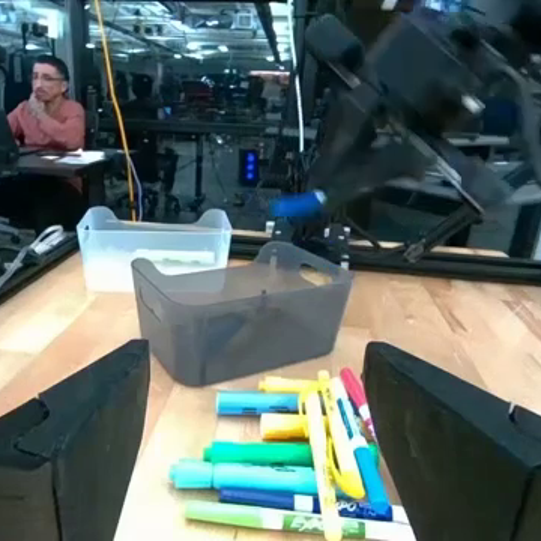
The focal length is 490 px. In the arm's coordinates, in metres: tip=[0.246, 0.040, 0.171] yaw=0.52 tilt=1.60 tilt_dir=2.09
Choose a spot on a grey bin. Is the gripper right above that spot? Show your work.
Grey bin: pixel (247, 307)
Where the gripper would land: below the picture
Offset right in the picture ≈ 0.022 m
Offset up in the picture ≈ 0.288 m
Picture right, in the arm's axes = (cos(yaw), sin(yaw)) = (cos(0.52), sin(0.52)) = (0.868, 0.497)
Picture up, in the arm's axes = (-sin(yaw), cos(yaw)) = (-0.497, 0.868)
Move = offset right × picture right + offset up × picture up = 0.022 × (0.868, 0.497) + 0.288 × (-0.497, 0.868) = (-0.124, 0.261) m
Goal = tip + move = (0.246, 0.040) + (-0.124, 0.261) = (0.122, 0.301) m
Length of the move = √((-0.124)² + 0.261²) = 0.289 m
Lined up (within 0.02 m)? 0.289 ≥ 0.02, so no
